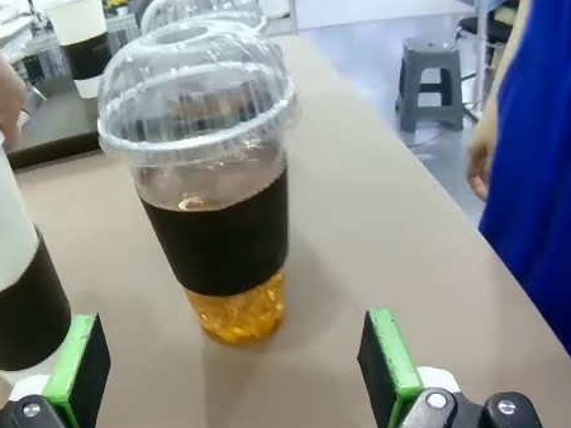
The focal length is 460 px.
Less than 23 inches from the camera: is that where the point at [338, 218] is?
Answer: Yes
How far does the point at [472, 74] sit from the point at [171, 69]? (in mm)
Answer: About 2822 millimeters.
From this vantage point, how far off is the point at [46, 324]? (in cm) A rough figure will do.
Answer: Somewhere near 22 centimeters.
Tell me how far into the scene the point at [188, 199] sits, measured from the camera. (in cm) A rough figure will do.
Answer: Around 19 centimeters.
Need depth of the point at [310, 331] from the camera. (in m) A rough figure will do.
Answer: Looks like 0.27 meters.
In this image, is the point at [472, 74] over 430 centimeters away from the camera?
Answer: No
